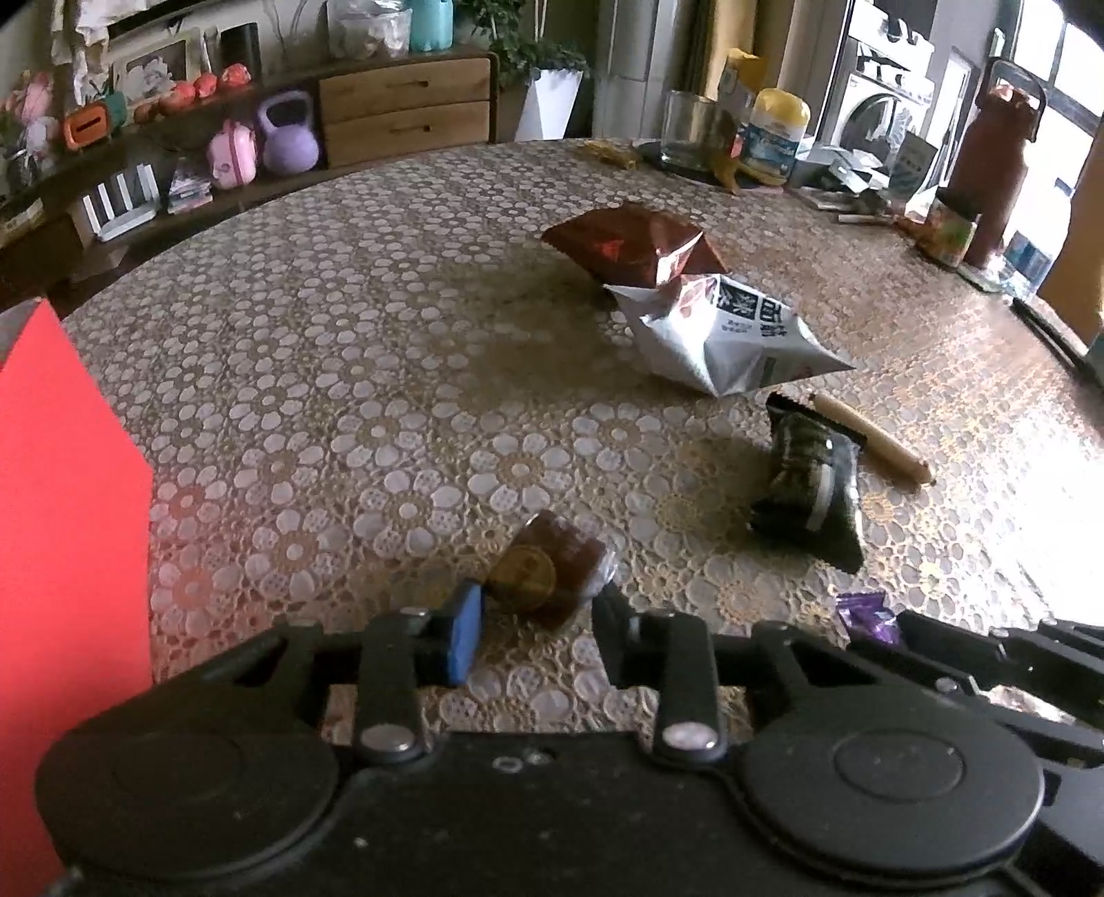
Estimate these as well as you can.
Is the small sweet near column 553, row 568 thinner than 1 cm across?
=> No.
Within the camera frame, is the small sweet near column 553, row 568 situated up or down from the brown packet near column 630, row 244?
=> Down.
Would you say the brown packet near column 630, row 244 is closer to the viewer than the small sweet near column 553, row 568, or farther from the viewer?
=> Farther.
